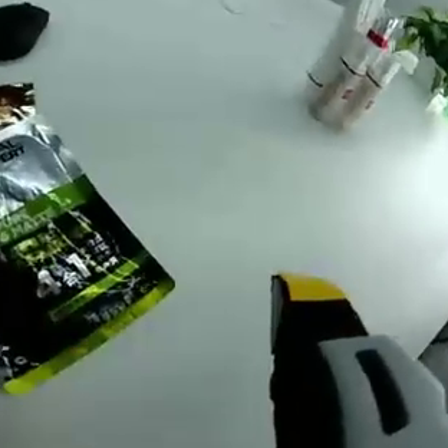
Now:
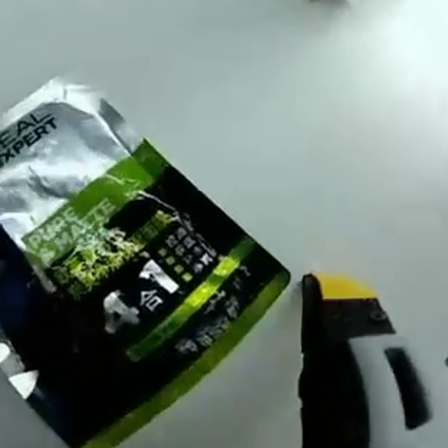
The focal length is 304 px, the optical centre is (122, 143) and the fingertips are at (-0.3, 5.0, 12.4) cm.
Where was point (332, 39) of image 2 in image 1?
[324, 161]
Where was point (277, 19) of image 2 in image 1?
[282, 128]
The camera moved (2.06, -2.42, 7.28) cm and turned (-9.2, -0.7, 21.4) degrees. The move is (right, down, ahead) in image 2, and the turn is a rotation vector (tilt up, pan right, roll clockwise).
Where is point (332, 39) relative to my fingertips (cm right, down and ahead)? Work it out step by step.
Match in image 1: (324, 161)
Lens distortion: too large to triangulate
Estimated depth ≈ 20.1 cm
Right of the camera ≈ 17.8 cm
Down from the camera ≈ -8.8 cm
Offset = (right, down, depth) − fingertips = (17.8, -8.8, 20.1) − (-0.3, 5.0, 12.4) = (18.1, -13.8, 7.7) cm
Would the fingertips close on that exact spot? no
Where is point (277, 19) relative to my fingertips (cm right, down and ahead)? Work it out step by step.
Match in image 1: (282, 128)
Lens distortion: too large to triangulate
Estimated depth ≈ 21.0 cm
Right of the camera ≈ 12.7 cm
Down from the camera ≈ -10.2 cm
Offset = (right, down, depth) − fingertips = (12.7, -10.2, 21.0) − (-0.3, 5.0, 12.4) = (13.0, -15.2, 8.6) cm
Would the fingertips close on that exact spot? no
